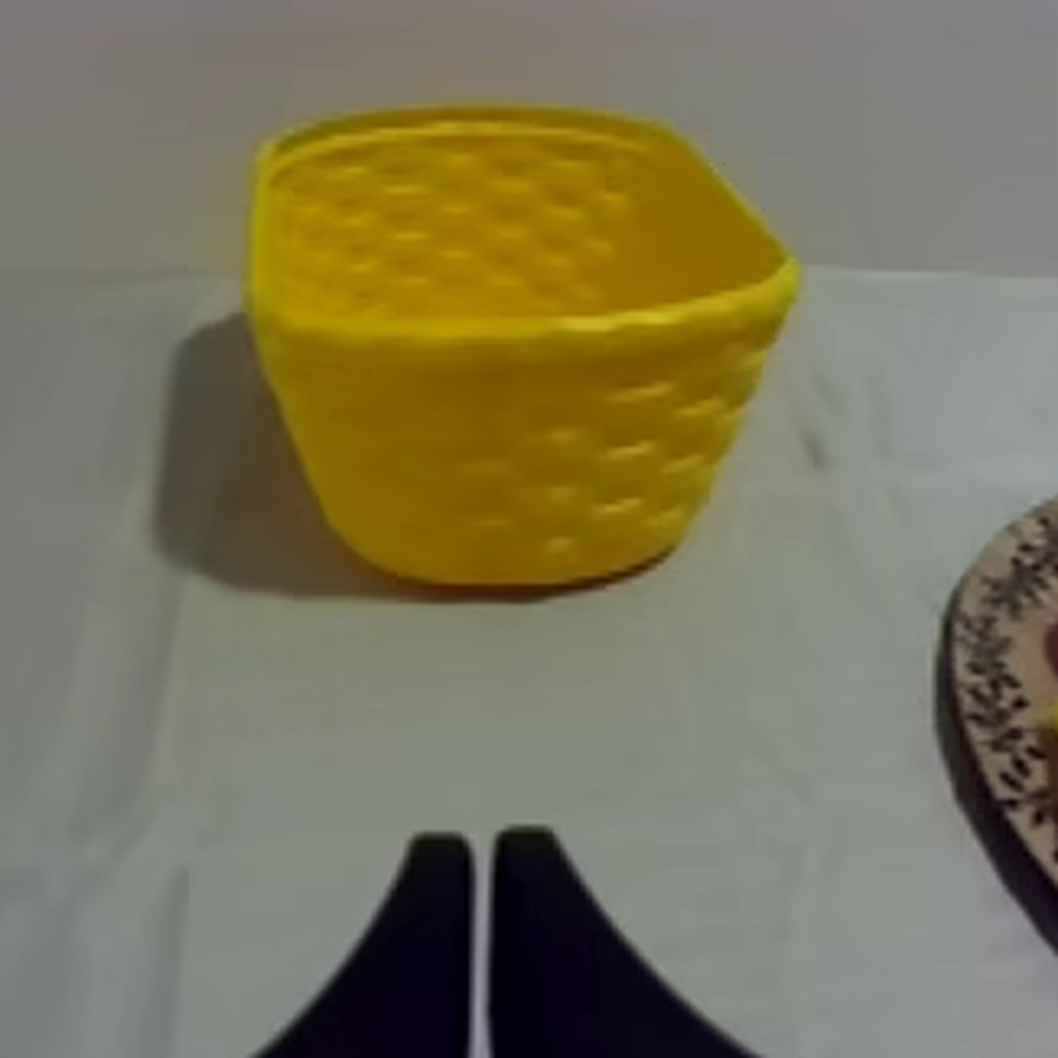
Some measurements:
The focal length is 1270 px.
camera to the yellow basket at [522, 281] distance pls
From the lens, the yellow basket at [522, 281] is about 59 cm away.

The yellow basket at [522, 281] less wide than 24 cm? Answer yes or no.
yes

